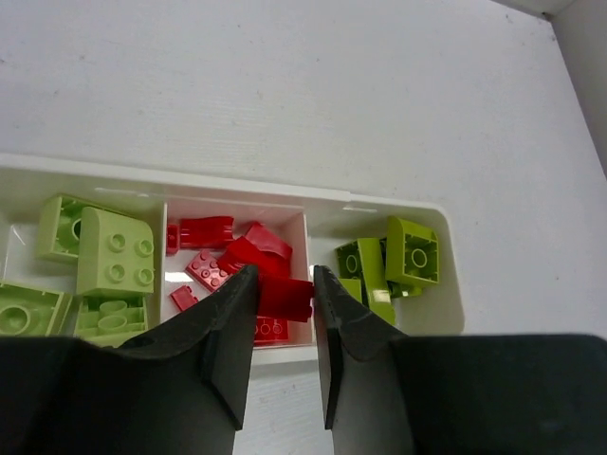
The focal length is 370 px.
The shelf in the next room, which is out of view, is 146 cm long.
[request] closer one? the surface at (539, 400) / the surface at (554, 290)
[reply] the surface at (539, 400)
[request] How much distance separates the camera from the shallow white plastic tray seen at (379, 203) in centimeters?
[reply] approximately 25 centimetres
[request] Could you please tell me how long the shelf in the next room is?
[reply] The shelf in the next room is 146 cm long.
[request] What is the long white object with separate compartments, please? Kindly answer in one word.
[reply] Container
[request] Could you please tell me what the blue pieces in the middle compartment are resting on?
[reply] Those pieces are red, resting on the white container's bottom.
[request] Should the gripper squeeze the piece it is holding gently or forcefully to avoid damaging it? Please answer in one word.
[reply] Gently
